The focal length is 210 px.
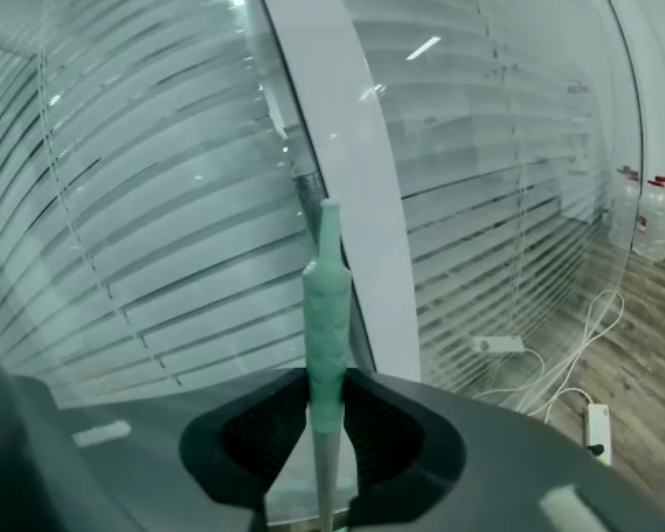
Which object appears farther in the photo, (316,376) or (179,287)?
(179,287)

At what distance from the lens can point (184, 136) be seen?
3.63 inches

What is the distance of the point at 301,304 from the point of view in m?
0.147

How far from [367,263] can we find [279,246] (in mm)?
59

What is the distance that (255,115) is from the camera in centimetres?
9.9

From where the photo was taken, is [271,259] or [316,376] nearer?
[316,376]

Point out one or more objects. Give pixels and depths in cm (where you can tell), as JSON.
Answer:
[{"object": "glass wall", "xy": [164, 201]}, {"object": "white power strip", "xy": [598, 431]}, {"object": "broom", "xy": [327, 323], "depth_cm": 9.4}, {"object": "white post", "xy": [342, 175], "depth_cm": 8.4}]

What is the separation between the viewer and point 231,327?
0.140m

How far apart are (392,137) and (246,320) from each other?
15.8cm

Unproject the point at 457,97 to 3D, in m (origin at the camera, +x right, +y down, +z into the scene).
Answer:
(0.090, -0.121, 0.112)

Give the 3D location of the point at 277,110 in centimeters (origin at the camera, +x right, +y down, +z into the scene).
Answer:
(-3.0, -8.5, 9.5)

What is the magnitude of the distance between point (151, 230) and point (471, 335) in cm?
31.0

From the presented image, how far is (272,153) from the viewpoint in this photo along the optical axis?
4.29 inches

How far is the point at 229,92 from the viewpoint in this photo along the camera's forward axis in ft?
0.296

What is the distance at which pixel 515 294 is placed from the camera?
0.205m

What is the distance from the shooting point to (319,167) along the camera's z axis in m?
0.081

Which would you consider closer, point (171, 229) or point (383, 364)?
point (171, 229)

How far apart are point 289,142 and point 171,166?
71mm
